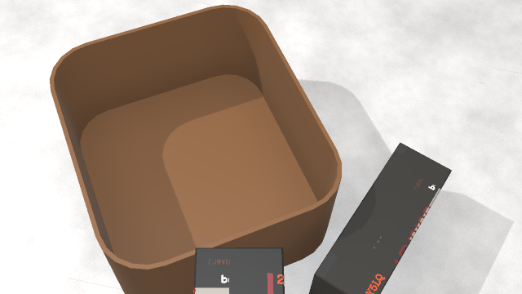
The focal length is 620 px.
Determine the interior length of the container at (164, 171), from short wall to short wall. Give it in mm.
172
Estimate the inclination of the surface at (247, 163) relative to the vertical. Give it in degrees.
90
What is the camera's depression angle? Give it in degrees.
59
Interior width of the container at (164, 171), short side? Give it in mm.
151
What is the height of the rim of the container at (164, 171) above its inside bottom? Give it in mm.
79
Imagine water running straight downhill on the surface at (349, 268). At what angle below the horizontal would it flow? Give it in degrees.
0
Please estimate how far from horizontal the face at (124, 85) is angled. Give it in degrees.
90
